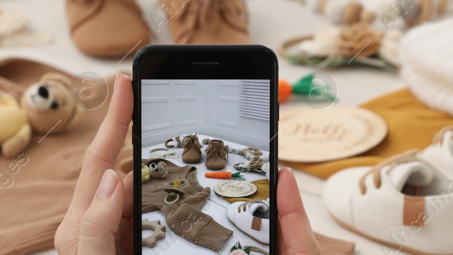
Operator: How long is the wooden disc at <328, 133> from one end to the other?
(1) 14.8 cm
(2) 26.3 cm
(3) 46.7 cm
(4) 8.3 cm
Robot: (4)
